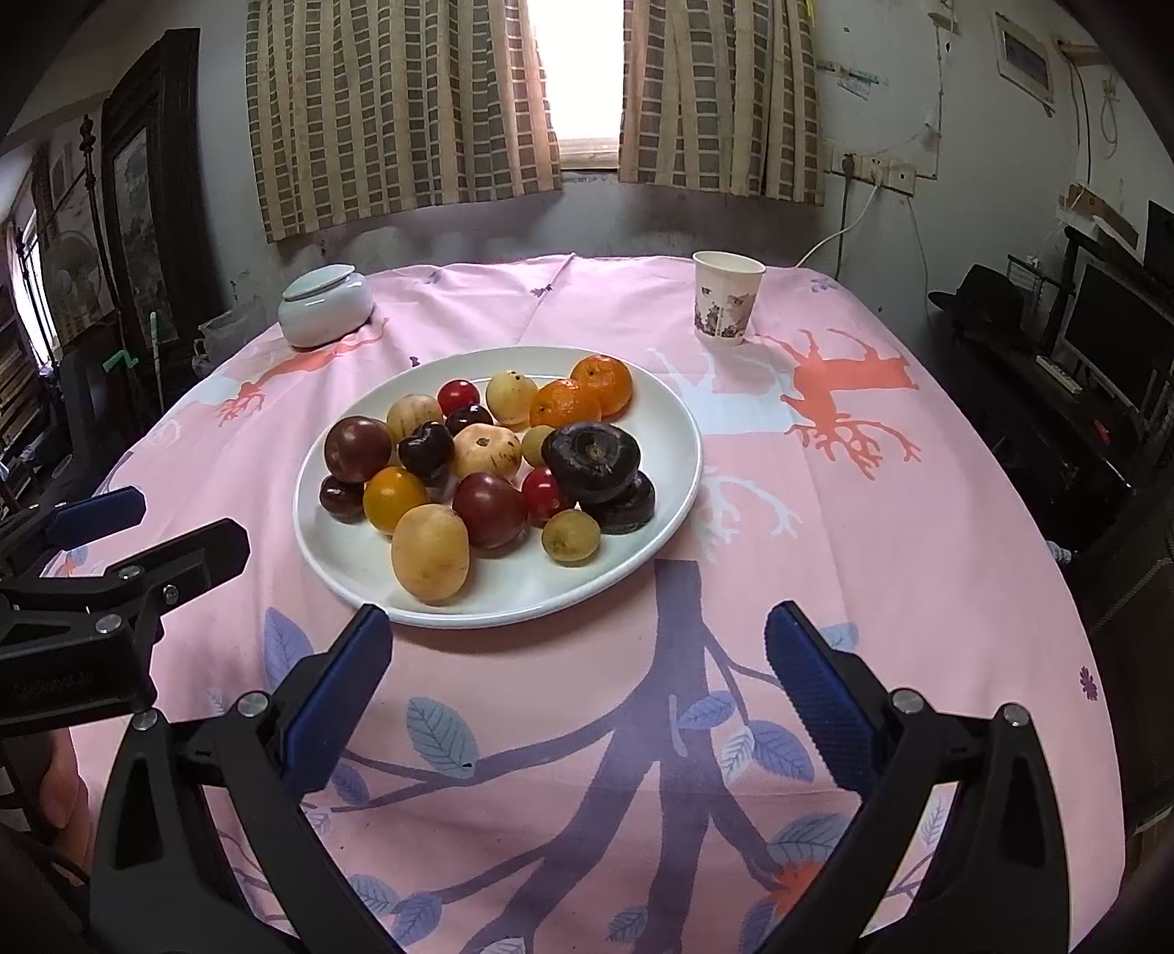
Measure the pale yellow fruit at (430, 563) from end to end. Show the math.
Physical size ≈ 4.6 cm
Edges: (430, 503), (430, 602)
Apparent size = 602 − 503 = 99 px
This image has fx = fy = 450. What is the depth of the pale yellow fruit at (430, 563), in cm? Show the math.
Depth = focal length × physical size ÷ apparent size = 450 × 4.6 ÷ 99 = 20.9 cm
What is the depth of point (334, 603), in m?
0.216
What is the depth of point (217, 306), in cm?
120.3
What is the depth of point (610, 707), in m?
0.178
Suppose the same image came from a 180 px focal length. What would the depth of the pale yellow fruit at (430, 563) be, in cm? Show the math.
Depth = focal length × physical size ÷ apparent size = 180 × 4.6 ÷ 99 = 8.4 cm
